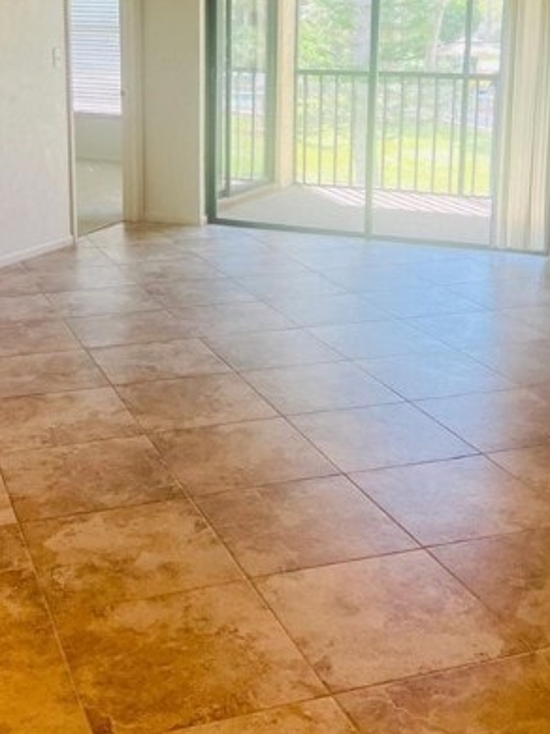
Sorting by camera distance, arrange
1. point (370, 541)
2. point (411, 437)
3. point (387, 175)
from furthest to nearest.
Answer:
point (387, 175) > point (411, 437) > point (370, 541)

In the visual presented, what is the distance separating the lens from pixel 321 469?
10.8 ft

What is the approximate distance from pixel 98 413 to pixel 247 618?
4.51 ft

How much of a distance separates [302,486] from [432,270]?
291cm

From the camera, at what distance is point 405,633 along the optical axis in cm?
250

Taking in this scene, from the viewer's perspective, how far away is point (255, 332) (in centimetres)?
463

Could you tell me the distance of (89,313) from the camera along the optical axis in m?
4.82

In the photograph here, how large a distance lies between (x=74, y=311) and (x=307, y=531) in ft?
7.67

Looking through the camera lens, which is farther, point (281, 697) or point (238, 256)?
point (238, 256)

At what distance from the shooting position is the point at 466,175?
23.5 ft

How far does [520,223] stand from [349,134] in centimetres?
177

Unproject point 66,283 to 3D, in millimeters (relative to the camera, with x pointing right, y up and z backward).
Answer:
(-1158, 467, -5326)

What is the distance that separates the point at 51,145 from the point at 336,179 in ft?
9.19

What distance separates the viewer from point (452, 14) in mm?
6395

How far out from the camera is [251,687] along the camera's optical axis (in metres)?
2.29

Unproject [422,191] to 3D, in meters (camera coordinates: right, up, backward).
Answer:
(1.13, 1.35, -7.36)

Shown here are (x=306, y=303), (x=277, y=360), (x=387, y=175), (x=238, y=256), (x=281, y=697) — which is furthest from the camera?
(x=387, y=175)

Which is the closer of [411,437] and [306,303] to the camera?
[411,437]

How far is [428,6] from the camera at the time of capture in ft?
20.9

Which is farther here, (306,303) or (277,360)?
(306,303)

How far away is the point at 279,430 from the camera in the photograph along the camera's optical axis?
3.59 meters

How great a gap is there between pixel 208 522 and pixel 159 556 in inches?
9.0

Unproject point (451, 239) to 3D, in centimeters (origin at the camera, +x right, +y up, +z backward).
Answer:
(118, 86, -653)
